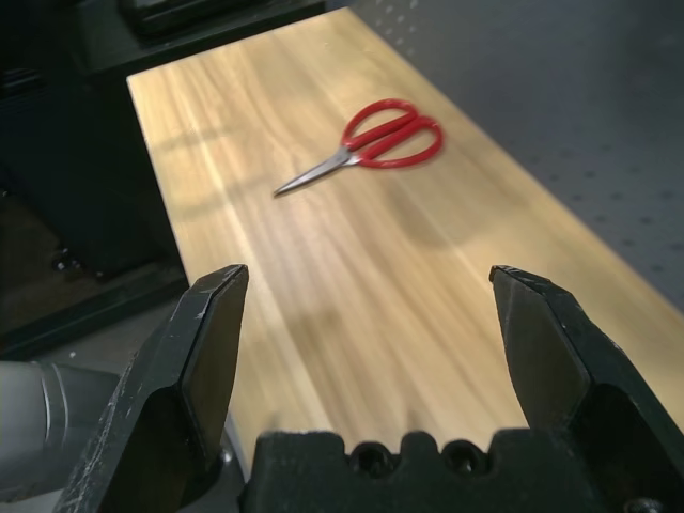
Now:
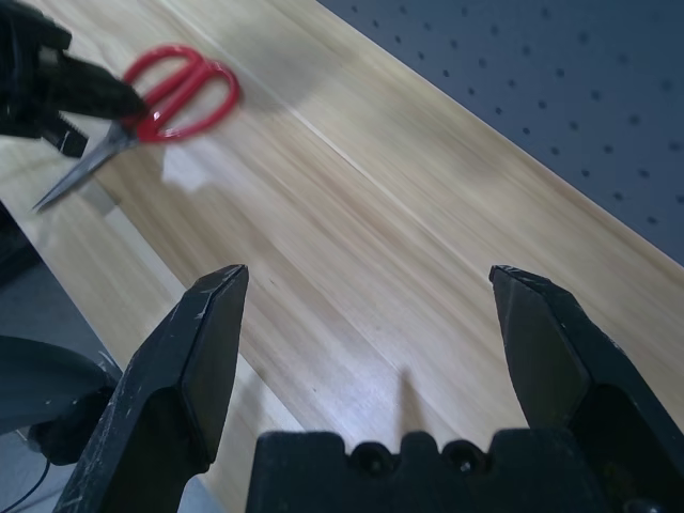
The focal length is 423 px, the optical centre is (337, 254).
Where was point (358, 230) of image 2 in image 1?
[509, 400]
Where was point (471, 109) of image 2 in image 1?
[657, 288]
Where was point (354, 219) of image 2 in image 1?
[506, 386]
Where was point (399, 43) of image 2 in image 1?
[580, 202]
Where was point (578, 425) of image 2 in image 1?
on the gripper
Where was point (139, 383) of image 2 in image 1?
on the gripper
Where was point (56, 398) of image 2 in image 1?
hidden
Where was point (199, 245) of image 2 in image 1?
[345, 374]
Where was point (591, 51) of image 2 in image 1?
out of view
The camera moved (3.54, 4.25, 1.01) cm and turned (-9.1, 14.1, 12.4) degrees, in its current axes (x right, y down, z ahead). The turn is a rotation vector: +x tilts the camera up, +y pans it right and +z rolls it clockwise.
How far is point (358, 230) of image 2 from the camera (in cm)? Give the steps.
Same point in image 1: (509, 400)
Lens distortion: small
With the camera's turn undone = (509, 400) rotated by (9.1, -14.1, -12.4) degrees = (411, 296)
Parallax in y = 296 - 230 = 66 px
Pixels from centre = 296 - 254 = 42 px
Depth = (focal length * move down - pixels from centre * move ahead) / parallax = (423 * 4.25 - 42 * 1.01) / 66 = (1797.75 - 42.42) / 66 = 1755.33 / 66 = 26.6 cm
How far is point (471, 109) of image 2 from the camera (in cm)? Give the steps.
Same point in image 1: (657, 288)
Lens distortion: small
With the camera's turn undone = (657, 288) rotated by (9.1, -14.1, -12.4) degrees = (513, 170)
Parallax in y = 170 - 109 = 61 px
Pixels from centre = 170 - 254 = -84 px
Depth = (focal length * move down - pixels from centre * move ahead) / parallax = (423 * 4.25 - (-84) * 1.01) / 61 = (1797.75 - (-84.84)) / 61 = 1882.59 / 61 = 30.9 cm
